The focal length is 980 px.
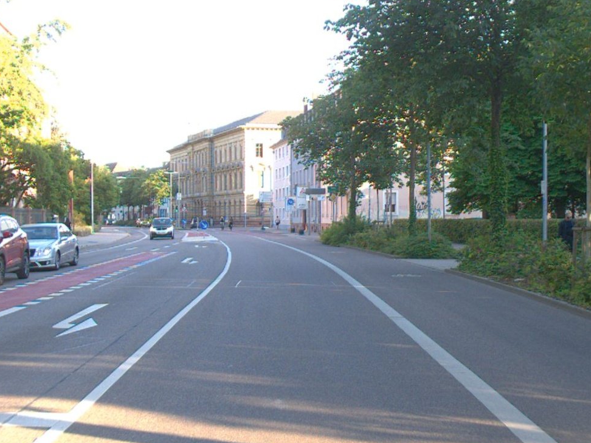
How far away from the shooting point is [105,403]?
8.23m

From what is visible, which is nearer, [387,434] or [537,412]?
[387,434]

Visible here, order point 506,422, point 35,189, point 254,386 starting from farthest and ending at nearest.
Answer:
point 35,189 > point 254,386 > point 506,422

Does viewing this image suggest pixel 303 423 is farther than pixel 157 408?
No

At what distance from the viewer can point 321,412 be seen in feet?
25.8

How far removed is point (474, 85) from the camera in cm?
2566

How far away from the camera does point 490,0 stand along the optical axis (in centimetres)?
2386

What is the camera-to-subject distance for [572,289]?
18666mm

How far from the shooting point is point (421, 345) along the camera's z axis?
39.3 feet

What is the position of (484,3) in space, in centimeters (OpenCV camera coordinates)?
(457, -503, 2362)

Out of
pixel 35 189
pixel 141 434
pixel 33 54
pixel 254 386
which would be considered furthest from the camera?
pixel 35 189

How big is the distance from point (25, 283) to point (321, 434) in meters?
18.9

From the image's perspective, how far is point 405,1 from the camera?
80.1 feet

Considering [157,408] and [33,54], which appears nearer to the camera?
[157,408]

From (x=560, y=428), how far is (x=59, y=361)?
5.67m

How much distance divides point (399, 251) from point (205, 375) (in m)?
30.3

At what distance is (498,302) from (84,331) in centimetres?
808

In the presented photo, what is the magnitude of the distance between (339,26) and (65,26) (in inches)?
1351

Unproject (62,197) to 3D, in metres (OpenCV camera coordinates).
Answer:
(-15.99, -1.60, 67.84)

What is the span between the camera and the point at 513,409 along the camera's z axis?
808 centimetres

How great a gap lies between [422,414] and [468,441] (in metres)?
1.01

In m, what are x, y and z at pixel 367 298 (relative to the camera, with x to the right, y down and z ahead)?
(1.40, 1.41, 18.93)

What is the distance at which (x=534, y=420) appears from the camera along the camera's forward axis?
7595 mm
